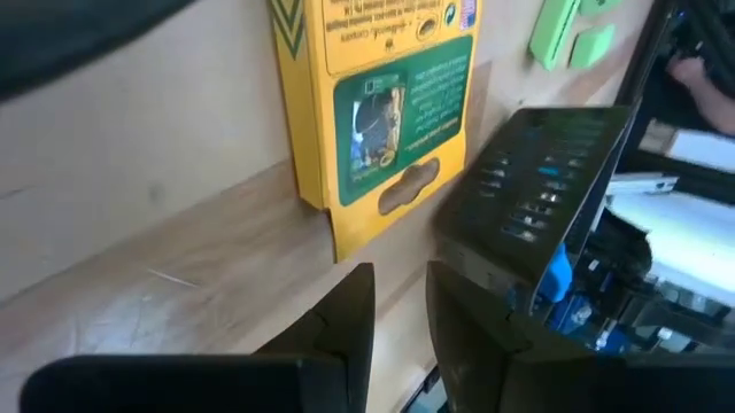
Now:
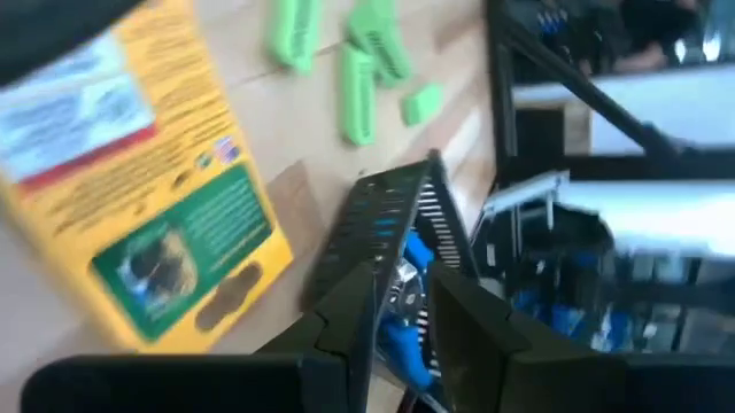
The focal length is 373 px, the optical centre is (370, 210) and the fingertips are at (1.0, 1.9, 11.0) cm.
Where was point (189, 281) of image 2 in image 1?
[390, 152]
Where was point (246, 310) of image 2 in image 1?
[413, 207]
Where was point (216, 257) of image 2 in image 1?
[415, 136]
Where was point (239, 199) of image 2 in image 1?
[455, 77]
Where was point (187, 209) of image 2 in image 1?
[419, 65]
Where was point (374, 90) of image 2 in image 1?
[577, 7]
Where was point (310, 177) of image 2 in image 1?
[489, 85]
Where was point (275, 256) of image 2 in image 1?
[450, 160]
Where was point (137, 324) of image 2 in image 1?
[343, 177]
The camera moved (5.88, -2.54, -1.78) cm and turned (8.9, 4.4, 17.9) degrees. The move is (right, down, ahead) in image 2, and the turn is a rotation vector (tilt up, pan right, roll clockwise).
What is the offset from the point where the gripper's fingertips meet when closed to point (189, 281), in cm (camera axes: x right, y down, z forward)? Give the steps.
Same point in image 1: (390, 152)
Lens distortion: small
With the camera's turn undone = (390, 152) rotated by (-8.9, -4.4, -17.9) degrees = (352, 211)
Disparity in x = 352 - 189 = 163 px
Pixels from centre = 352 - 370 = -18 px
Depth = (focal length * move right - pixels from centre * move ahead) / disparity = (373 * 5.88 - (-18) * (-1.78)) / 163 = (2193.24 - 32.04) / 163 = 2161.2 / 163 = 13.3 cm
Right of the camera = (x - centre x) * depth / focal length = (189 - 370) * 13.3 / 373 = -6.5 cm
Down from the camera = (y - centre y) * depth / focal length = (281 - 210) * 13.3 / 373 = 2.5 cm
From the fingertips = (right, down, depth) - fingertips = (-6.5, 2.5, 13.3) - (1.0, 1.9, 11.0) = (-7.5, 0.6, 2.3) cm
Between the fingers? no
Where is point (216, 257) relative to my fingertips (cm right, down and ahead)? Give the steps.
Same point in image 1: (415, 136)
Lens distortion: small
With the camera's turn undone = (415, 136) rotated by (-8.9, -4.4, -17.9) degrees = (371, 189)
Disparity in x = 371 - 216 = 155 px
Pixels from centre = 371 - 370 = 1 px
Depth = (focal length * move right - pixels from centre * move ahead) / disparity = (373 * 5.88 - 1 * (-1.78)) / 155 = (2193.24 - (-1.78)) / 155 = 2195.02 / 155 = 14.2 cm
Right of the camera = (x - centre x) * depth / focal length = (216 - 370) * 14.2 / 373 = -5.9 cm
Down from the camera = (y - centre y) * depth / focal length = (257 - 210) * 14.2 / 373 = 1.8 cm
From the fingertips = (right, down, depth) - fingertips = (-5.9, 1.8, 14.2) - (1.0, 1.9, 11.0) = (-6.9, -0.1, 3.2) cm
Between the fingers? no
